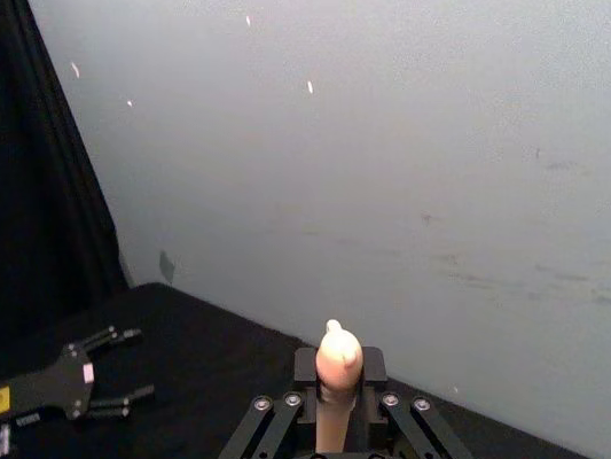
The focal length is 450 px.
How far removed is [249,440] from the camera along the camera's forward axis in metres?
0.118

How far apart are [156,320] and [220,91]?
430 mm

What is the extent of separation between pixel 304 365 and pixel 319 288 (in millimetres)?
460

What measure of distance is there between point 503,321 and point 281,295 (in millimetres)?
333

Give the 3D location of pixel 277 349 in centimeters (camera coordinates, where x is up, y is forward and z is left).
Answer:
(-17.3, 65.8, 3.9)

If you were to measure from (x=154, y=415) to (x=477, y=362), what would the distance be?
1.301 feet

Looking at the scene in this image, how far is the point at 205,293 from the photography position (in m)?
0.841

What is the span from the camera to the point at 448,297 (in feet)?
1.525

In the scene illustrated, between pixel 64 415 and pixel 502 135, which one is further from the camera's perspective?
pixel 64 415

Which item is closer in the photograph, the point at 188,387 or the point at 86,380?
the point at 86,380

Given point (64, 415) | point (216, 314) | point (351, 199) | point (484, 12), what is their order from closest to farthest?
point (484, 12), point (64, 415), point (351, 199), point (216, 314)

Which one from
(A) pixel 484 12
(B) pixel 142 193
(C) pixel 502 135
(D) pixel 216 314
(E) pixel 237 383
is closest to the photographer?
(A) pixel 484 12

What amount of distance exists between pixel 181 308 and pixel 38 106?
51.1 cm

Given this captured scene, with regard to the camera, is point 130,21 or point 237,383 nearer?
point 237,383

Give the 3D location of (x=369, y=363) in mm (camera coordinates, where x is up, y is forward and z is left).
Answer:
(-44, 148, -21)

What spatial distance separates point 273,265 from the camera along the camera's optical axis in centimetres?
66.2

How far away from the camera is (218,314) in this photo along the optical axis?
0.786 metres

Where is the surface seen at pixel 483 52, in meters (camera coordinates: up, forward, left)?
(0.142, 0.353, -0.142)

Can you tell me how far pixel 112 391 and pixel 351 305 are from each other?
14.06 inches

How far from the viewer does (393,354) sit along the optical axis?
1.817 ft

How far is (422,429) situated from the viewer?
127 millimetres

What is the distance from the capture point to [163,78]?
2.241 ft

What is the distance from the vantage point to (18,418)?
0.414m
